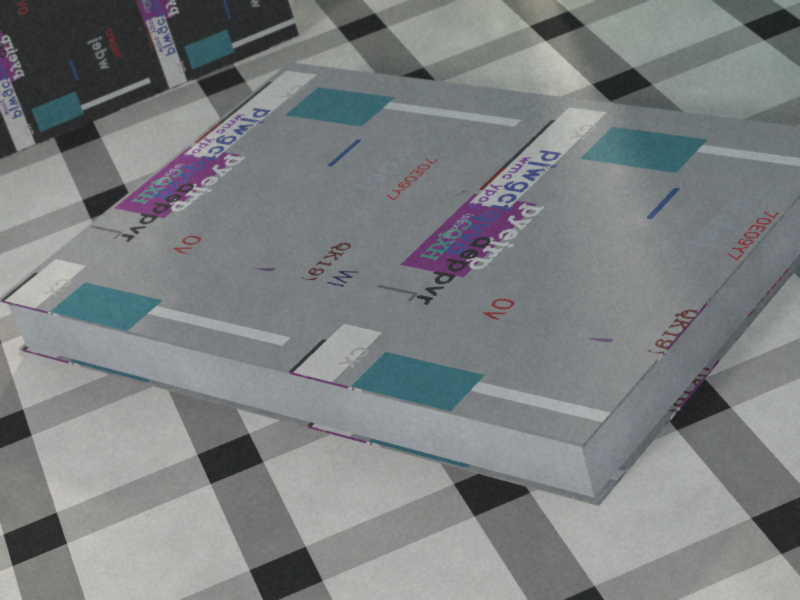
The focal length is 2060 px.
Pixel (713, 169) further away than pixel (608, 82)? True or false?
false
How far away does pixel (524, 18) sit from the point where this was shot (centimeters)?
76.6
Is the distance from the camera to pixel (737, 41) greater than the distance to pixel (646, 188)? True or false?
true
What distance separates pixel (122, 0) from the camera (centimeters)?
76.7
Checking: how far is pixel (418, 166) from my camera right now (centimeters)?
65.1
